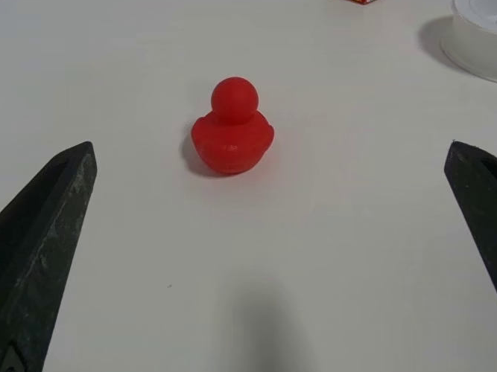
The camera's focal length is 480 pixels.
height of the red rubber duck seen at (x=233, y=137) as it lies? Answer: Roughly 0.042 m.
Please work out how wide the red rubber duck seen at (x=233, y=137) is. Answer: Roughly 0.038 m.
